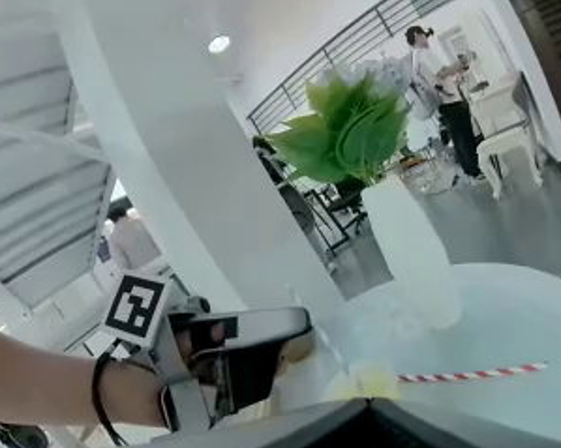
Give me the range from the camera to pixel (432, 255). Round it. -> It's about 0.3 m away.
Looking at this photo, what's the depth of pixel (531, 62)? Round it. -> Roughly 1.2 m.
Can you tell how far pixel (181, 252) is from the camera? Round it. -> Roughly 0.6 m.
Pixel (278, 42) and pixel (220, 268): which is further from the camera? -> Pixel (278, 42), it's more distant.
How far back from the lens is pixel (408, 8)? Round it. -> About 4.3 m from the camera.
